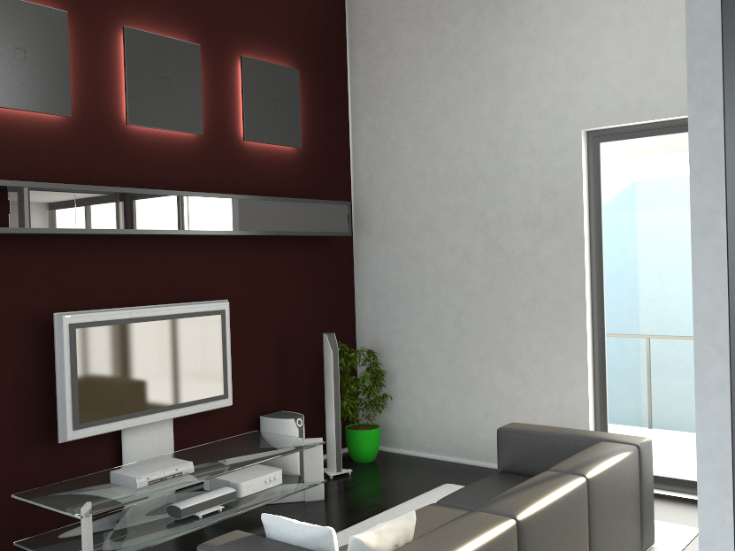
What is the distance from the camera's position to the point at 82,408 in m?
4.88

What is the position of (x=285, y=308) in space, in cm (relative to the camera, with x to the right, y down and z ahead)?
(-70, 28, 665)

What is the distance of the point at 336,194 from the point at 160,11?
2.30 metres

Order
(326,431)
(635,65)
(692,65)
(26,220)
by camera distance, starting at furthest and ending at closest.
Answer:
(326,431) → (635,65) → (26,220) → (692,65)

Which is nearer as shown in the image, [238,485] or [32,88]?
[32,88]

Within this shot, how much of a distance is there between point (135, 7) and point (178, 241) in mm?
1673

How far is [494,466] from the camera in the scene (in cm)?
654

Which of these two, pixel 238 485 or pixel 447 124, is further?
pixel 447 124

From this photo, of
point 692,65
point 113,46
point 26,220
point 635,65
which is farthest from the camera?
point 635,65

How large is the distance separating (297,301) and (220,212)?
1.37m

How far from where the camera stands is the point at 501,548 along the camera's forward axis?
3184 mm

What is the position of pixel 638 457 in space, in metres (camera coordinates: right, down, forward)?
(1.53, 1.03, 4.49)

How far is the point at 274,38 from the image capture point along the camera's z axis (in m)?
6.59

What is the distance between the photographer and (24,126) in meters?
4.80

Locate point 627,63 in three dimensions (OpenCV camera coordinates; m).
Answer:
(1.90, -1.55, 5.79)

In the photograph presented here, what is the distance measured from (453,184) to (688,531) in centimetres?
322

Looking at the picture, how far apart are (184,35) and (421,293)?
2914 millimetres

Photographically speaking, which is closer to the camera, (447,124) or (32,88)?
(32,88)

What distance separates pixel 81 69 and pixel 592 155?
148 inches

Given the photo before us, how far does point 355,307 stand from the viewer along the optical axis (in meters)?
7.41

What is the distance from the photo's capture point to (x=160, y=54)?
557cm

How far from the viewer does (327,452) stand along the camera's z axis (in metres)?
6.49

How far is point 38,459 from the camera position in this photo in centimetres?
485
